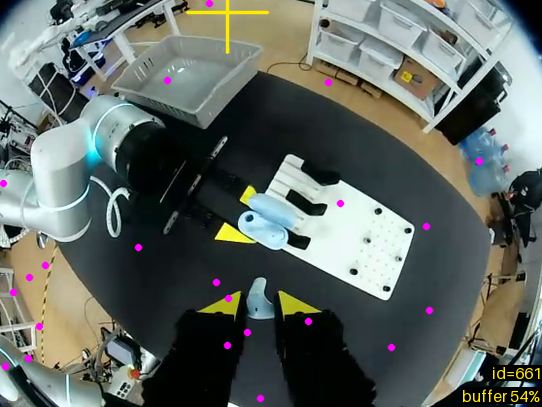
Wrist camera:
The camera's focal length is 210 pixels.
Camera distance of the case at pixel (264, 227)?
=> Roughly 187 mm.
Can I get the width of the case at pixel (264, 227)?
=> Roughly 22 mm.
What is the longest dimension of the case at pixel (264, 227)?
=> Roughly 51 mm.
